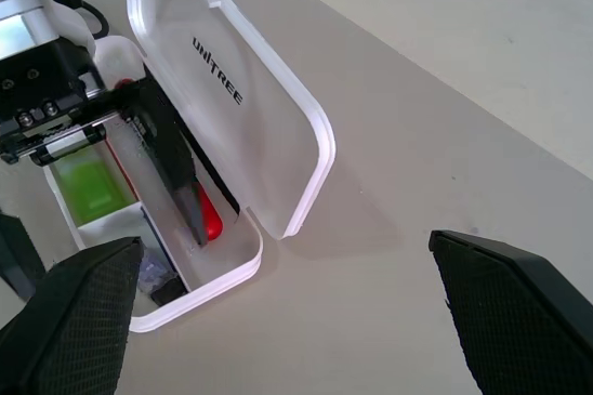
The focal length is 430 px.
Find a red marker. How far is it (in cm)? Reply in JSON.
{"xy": [208, 213], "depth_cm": 23.4}
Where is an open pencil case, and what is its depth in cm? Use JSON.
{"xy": [240, 92], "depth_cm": 20.5}
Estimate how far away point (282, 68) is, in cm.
17.0
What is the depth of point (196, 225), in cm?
22.9
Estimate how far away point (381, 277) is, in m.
0.25
